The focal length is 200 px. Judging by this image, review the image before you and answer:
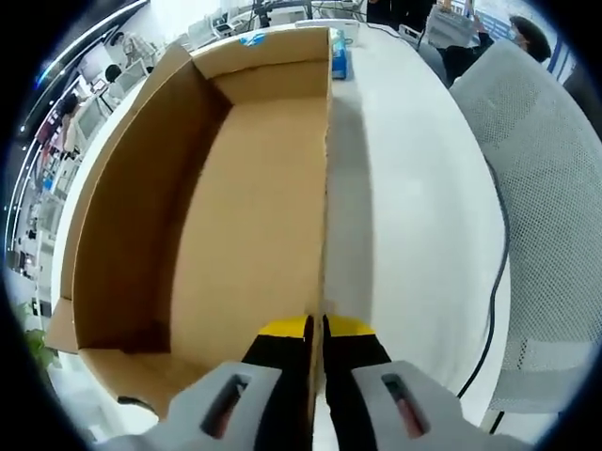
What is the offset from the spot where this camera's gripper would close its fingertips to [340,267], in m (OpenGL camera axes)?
(0.021, 0.024, -0.010)

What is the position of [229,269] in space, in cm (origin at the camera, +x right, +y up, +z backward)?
(-6.3, -3.0, -13.7)

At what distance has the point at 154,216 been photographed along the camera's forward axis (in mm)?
133

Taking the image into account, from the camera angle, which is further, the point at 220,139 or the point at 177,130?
the point at 220,139

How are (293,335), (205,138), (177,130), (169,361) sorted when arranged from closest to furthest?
(293,335) → (169,361) → (177,130) → (205,138)

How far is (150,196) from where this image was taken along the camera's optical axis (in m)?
0.126

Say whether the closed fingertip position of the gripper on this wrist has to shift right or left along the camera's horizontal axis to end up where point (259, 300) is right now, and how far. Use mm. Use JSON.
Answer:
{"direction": "left", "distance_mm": 35}

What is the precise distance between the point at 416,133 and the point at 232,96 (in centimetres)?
21.5

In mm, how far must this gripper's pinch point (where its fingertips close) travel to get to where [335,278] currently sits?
25

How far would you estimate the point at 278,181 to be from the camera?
157 mm

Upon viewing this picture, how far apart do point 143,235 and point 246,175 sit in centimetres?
10.7

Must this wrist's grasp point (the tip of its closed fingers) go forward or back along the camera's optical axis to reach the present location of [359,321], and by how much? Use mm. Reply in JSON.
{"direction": "back", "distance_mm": 36}

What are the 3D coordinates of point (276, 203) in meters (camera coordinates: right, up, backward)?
(-0.029, 0.019, -0.152)

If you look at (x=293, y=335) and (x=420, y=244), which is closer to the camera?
(x=293, y=335)

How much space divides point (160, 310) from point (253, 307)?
0.308ft

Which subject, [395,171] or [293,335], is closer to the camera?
[293,335]

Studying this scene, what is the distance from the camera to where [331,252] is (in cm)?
13.8

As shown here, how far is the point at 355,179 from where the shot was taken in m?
0.156

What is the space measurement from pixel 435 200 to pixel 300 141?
0.430 feet

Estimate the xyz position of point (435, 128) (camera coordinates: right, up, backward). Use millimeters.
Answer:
(138, 113, -172)

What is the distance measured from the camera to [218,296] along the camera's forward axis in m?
0.130

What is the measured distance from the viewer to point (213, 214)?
6.01 inches

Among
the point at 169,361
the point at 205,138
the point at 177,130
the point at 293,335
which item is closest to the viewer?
the point at 293,335

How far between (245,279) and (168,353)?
0.108m

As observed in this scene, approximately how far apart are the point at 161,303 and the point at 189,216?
0.274ft

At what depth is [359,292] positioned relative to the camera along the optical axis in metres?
0.127

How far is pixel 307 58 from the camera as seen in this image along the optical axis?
14.3cm
